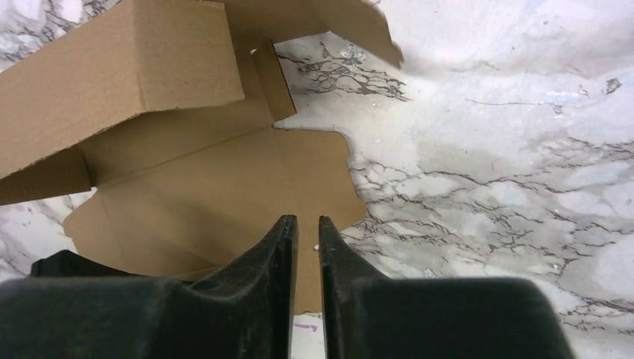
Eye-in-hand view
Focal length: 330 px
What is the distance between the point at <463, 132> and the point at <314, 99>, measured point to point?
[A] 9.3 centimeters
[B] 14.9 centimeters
A

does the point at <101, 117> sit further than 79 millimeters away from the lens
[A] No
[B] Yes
B

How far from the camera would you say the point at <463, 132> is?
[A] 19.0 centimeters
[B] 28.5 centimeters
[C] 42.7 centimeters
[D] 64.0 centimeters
A

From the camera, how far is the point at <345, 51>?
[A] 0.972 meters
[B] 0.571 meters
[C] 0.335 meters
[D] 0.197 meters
D

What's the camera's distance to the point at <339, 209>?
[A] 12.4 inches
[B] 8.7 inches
B

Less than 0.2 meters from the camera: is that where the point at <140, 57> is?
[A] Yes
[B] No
A

